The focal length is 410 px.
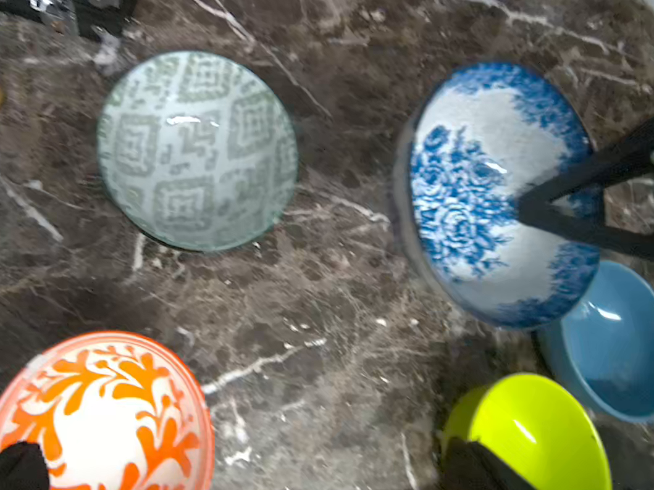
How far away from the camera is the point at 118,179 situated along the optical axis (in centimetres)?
22.1

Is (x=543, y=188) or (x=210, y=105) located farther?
(x=210, y=105)

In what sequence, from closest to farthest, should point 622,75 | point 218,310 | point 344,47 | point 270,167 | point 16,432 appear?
point 16,432 < point 270,167 < point 218,310 < point 344,47 < point 622,75

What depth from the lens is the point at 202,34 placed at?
33.4 cm

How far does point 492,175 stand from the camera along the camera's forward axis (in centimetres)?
25.0

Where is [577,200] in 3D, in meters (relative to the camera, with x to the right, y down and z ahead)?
(0.120, -0.021, 0.235)

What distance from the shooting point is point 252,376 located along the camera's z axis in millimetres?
292

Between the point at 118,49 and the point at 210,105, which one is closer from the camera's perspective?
the point at 210,105

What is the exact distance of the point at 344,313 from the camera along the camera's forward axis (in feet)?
1.092

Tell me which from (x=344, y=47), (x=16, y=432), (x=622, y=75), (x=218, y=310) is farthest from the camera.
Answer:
(x=622, y=75)

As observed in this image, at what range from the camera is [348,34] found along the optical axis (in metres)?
0.399

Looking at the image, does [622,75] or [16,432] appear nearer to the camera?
[16,432]

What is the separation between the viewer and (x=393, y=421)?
330mm

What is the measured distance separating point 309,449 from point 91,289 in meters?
0.183

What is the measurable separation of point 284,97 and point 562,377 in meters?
0.303

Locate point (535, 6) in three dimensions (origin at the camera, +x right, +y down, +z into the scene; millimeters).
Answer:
(230, -257, 521)

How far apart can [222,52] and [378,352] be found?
26.3 centimetres

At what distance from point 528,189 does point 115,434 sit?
10.55 inches

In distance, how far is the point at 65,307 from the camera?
0.247 metres

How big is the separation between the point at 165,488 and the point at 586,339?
367 mm

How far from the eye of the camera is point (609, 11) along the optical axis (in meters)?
0.574

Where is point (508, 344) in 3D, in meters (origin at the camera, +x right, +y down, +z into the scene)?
(0.146, 0.077, 0.391)

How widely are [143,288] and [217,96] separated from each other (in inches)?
5.26
